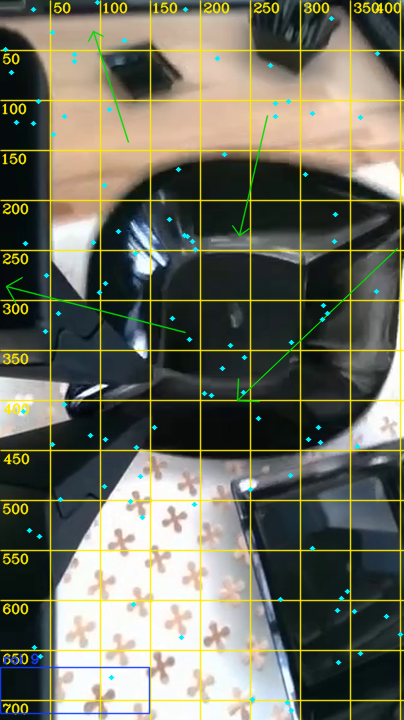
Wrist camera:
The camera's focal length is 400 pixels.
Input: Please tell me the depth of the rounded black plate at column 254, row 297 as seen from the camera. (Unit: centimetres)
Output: 14.9
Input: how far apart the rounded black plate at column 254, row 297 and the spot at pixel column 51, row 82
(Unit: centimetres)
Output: 38.4
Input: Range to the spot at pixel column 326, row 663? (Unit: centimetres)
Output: 10.1
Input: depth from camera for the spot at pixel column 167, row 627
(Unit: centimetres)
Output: 10.4
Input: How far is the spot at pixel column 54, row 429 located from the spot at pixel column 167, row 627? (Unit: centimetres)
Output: 6.3
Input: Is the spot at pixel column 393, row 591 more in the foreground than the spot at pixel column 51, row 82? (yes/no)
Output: Yes.
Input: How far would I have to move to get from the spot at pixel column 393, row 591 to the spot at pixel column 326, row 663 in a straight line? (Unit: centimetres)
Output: 2.8
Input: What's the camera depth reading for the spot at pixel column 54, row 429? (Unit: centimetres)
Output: 8.8
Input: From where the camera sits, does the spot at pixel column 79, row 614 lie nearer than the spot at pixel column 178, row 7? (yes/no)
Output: Yes.
